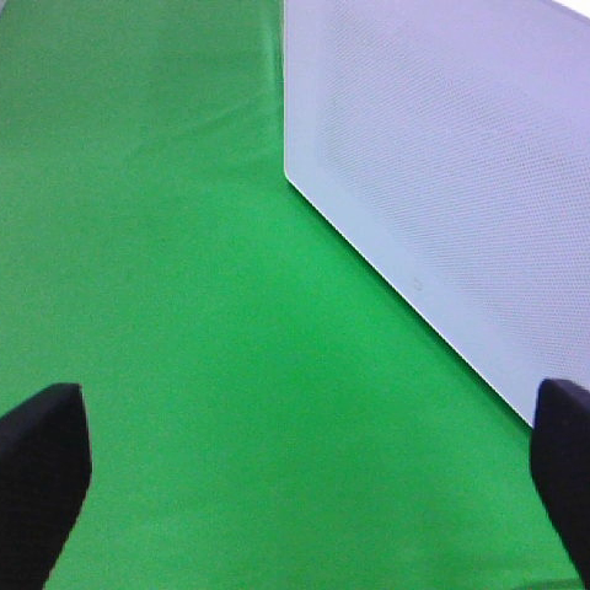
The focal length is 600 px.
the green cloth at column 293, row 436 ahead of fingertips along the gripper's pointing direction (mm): 211
